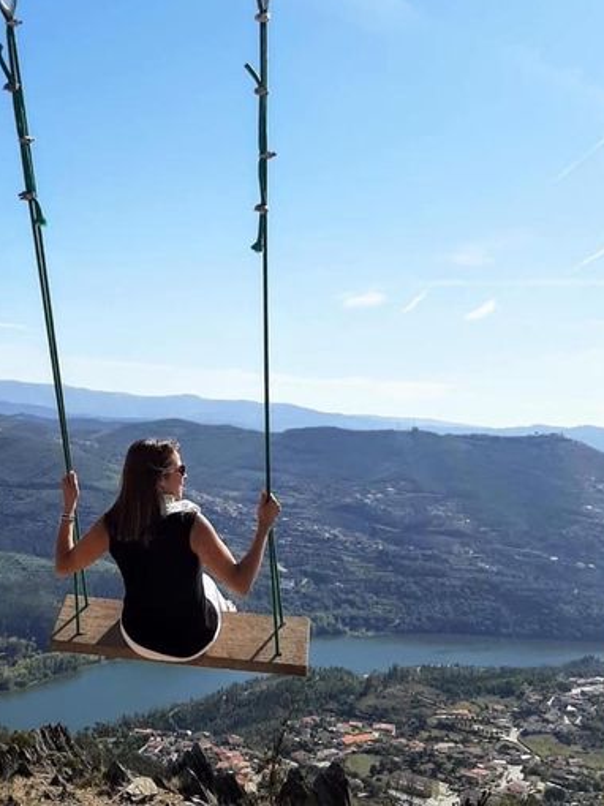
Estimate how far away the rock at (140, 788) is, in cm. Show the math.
Opposite edges: (122, 791), (159, 791)
Actual size ≈ 36.9 cm
Apparent size = 159 - 122 = 37 px
Focal length ≈ 850 px
Distance from the camera = focal length · actual size / apparent size = 850 · 36.9 / 37 = 847.7 cm
